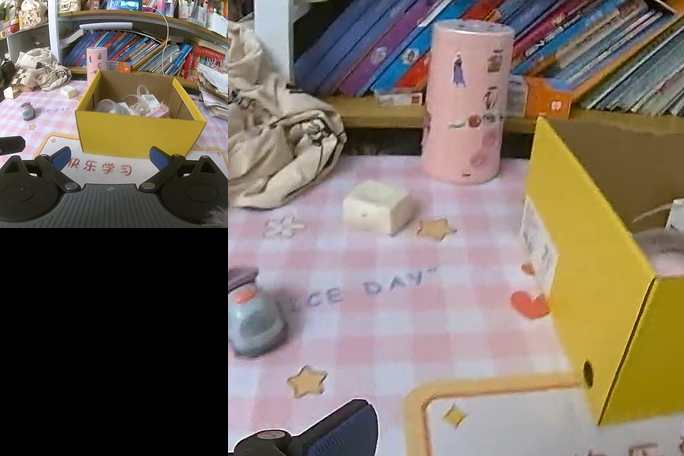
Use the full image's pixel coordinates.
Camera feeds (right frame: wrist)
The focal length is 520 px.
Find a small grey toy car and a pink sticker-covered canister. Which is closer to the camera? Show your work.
Small grey toy car: pixel (248, 314), depth ≈ 29.3 cm
Pink sticker-covered canister: pixel (468, 102), depth ≈ 47.9 cm
Compare the depths: 29.3 < 47.9
Closer to the camera: small grey toy car
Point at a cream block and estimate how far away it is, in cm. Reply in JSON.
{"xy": [378, 208], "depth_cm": 42.6}
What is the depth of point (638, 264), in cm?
25.4
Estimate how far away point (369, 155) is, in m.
0.599
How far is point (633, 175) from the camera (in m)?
0.450
